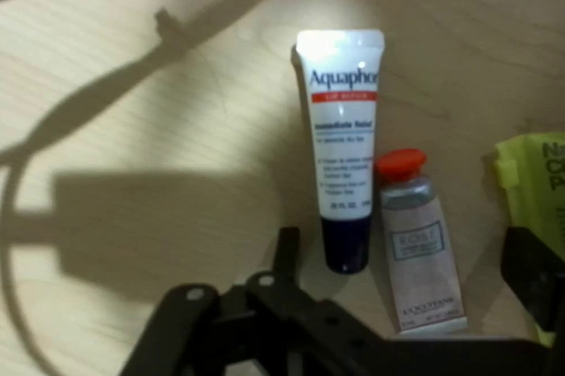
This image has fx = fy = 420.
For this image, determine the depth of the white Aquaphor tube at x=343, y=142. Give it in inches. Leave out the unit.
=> 5.4
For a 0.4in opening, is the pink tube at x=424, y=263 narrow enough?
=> Nope.
